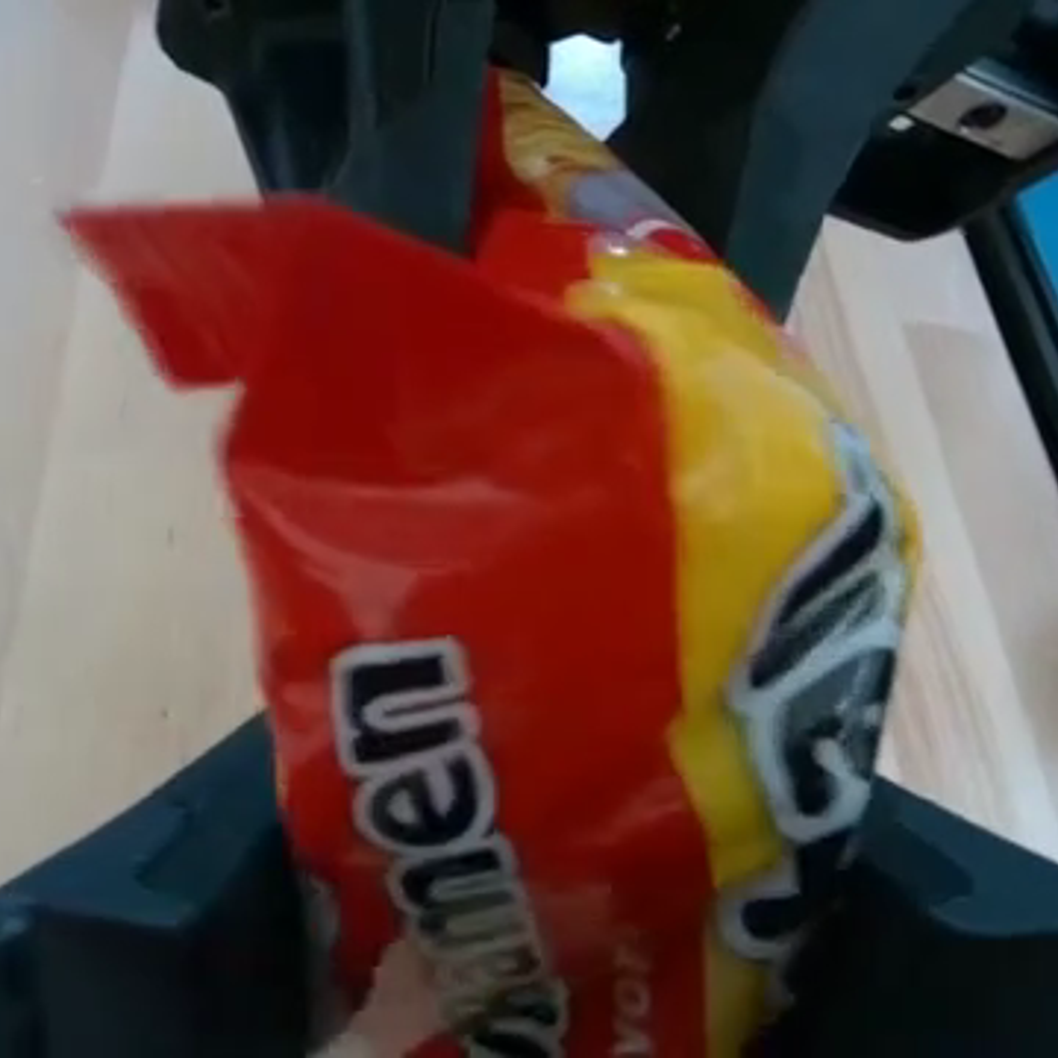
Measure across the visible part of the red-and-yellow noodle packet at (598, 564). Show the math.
Actual size ≈ 4.0 cm
Endpoints: (263, 683), (878, 466)
Size in the image = √((878 - 263)² + (683 - 466)²) = 652 px
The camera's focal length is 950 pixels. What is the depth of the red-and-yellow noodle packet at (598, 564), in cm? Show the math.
Depth = focal length × actual size / size in the image = 950 × 4.0 / 652 = 5.8 cm
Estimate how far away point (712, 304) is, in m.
0.063
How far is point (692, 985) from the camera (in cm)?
6.5
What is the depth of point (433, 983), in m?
0.067
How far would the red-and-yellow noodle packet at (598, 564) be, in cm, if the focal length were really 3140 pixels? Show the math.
Depth = focal length × actual size / size in the image = 3140 × 4.0 / 652 = 19.3 cm
